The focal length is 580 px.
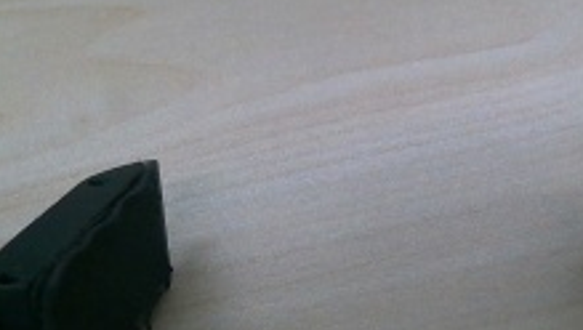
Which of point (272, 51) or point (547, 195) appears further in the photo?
point (272, 51)

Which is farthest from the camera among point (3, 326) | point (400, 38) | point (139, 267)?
point (400, 38)

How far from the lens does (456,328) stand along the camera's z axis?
0.096 meters

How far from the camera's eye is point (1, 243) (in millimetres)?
111

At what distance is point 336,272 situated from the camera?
10.3 centimetres

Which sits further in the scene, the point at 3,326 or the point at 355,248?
the point at 355,248

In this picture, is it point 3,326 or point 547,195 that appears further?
point 547,195

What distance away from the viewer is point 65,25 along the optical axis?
136 mm

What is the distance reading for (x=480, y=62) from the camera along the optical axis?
121mm

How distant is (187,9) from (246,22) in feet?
0.047

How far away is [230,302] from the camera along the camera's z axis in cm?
10.3

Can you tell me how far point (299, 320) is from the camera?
10.0cm

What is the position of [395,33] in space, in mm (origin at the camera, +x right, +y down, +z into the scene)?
(23, -29, 127)

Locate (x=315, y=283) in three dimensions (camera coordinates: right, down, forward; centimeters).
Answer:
(0.4, 2.1, 10.3)

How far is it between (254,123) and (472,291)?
54 mm

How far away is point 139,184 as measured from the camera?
8.5cm

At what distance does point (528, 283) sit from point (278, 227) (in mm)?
46

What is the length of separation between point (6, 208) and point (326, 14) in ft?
0.252

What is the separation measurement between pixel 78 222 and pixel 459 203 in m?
0.066

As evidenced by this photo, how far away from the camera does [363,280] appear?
10.2 centimetres

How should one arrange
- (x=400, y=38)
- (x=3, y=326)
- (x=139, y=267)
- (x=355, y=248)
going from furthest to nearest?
(x=400, y=38) > (x=355, y=248) > (x=139, y=267) > (x=3, y=326)

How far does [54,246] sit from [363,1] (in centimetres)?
9.0

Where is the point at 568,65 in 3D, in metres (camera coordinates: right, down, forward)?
(0.059, -0.021, 0.118)
